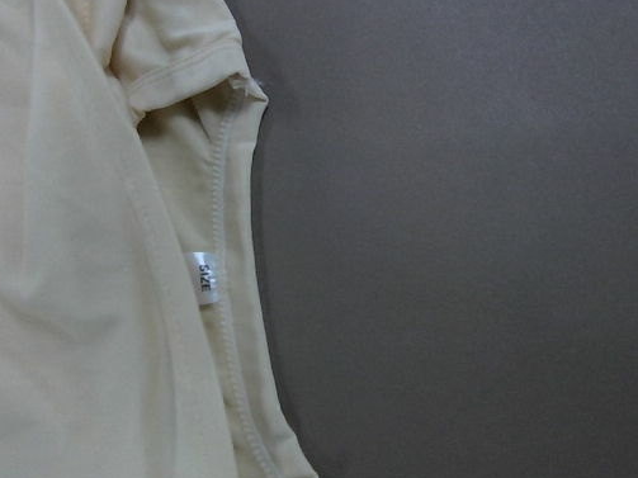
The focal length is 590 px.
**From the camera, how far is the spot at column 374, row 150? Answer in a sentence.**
It's 9.3 inches away.

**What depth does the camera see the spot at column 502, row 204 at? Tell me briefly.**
Roughly 8.9 inches.

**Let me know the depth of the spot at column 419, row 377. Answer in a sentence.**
Its depth is about 8.6 inches.

